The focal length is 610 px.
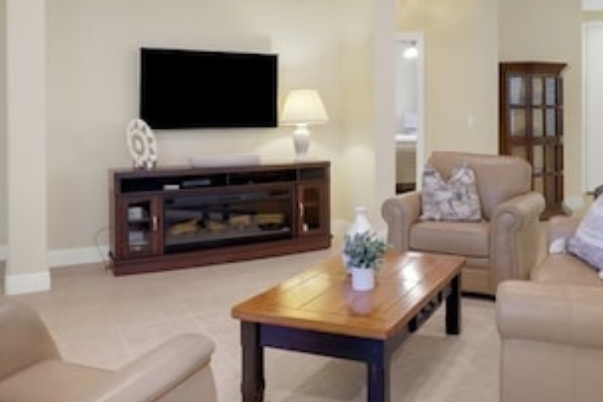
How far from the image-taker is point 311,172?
17.6ft

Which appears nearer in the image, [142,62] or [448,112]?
[142,62]

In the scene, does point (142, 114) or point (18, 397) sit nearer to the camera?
point (18, 397)

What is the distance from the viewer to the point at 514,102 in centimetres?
623

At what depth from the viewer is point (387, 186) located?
214 inches

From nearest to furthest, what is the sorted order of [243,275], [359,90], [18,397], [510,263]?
[18,397] < [510,263] < [243,275] < [359,90]

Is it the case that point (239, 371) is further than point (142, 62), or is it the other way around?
point (142, 62)

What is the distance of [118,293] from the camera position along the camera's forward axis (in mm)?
4376

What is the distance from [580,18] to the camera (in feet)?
22.5

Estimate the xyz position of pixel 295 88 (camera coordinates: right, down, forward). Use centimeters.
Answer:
(-4, -110, 588)

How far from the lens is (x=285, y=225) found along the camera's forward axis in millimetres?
5377

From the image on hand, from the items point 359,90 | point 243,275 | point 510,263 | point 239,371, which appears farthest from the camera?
point 359,90

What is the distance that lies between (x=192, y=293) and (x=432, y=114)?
10.9 ft

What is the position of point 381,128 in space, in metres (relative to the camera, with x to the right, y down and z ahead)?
(0.73, -0.66, 5.35)

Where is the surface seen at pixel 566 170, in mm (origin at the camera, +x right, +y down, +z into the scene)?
(3195, -365, 6897)

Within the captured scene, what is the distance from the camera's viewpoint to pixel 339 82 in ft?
19.9

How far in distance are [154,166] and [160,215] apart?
0.44 metres

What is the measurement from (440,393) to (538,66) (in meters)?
4.59

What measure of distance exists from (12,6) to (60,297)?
192 centimetres

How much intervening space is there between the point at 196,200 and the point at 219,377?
2249 mm

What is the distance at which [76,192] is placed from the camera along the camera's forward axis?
5.26 metres

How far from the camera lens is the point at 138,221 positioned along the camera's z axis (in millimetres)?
4934

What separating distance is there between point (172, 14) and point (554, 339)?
175 inches
